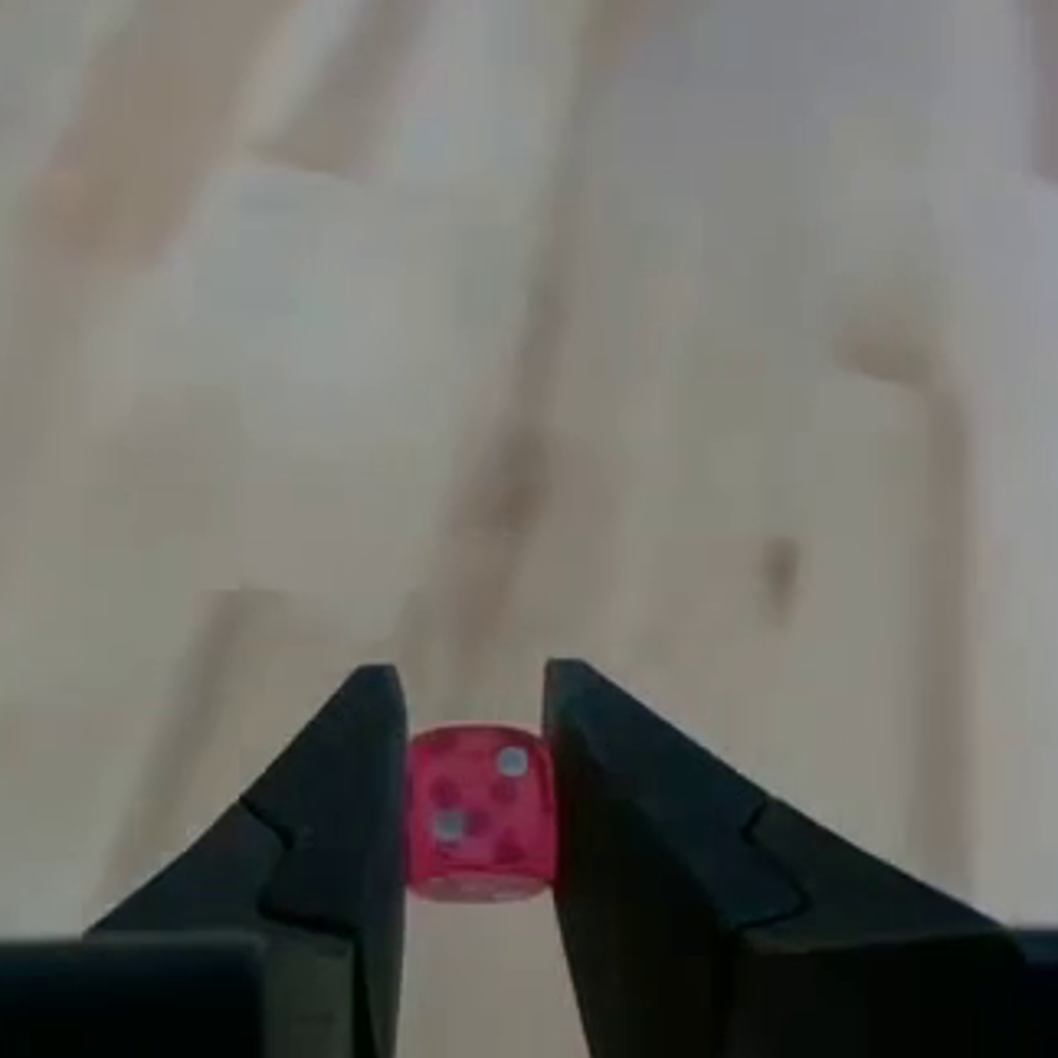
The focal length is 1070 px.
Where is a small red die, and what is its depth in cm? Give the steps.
Position in the image: (479, 810)
Edge pixels: (481, 725), (481, 902)
Span in pixels = 902 − 725 = 177 px
Real span ≈ 1.6 cm
Distance = focal length × real span / span in pixels = 1070 × 1.6 / 177 = 9.7 cm
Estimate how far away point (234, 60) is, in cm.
31.7
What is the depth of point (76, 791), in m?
0.22
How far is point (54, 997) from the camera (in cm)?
3.5
